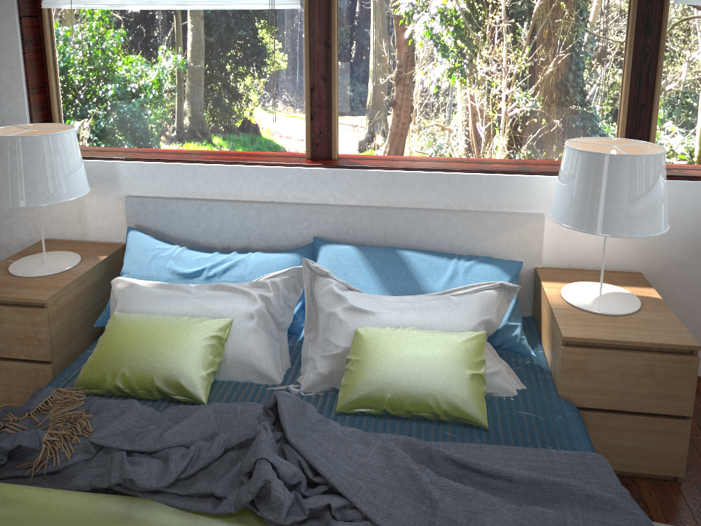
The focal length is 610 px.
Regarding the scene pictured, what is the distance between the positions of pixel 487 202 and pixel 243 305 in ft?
3.60

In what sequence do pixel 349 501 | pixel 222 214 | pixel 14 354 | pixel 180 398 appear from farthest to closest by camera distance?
pixel 222 214 > pixel 14 354 > pixel 180 398 > pixel 349 501

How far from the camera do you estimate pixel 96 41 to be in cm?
270

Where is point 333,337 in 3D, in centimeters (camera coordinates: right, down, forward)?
(-6, 25, 218)

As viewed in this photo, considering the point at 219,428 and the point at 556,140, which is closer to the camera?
the point at 219,428

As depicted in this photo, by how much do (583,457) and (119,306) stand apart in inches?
65.9

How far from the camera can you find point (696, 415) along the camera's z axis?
2562mm

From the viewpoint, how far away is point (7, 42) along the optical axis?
8.61ft

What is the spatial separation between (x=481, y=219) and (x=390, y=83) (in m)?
0.71

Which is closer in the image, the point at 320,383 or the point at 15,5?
the point at 320,383

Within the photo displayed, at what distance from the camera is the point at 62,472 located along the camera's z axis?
174 cm

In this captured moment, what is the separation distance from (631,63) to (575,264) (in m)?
0.87

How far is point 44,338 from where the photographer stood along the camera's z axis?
238cm

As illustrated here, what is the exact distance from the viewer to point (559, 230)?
2.58 meters

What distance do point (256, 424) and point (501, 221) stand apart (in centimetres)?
134

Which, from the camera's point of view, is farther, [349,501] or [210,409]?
[210,409]

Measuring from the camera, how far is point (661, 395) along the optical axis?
2.10 metres

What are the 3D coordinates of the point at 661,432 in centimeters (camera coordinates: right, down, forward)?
(103, 55, 215)

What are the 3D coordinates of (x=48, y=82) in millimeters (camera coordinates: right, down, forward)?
(-1452, -858, 2805)

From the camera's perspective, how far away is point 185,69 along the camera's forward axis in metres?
2.69

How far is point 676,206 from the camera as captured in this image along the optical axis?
2475 mm

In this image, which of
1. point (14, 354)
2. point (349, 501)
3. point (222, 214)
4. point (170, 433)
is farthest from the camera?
point (222, 214)

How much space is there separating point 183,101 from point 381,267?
3.97ft
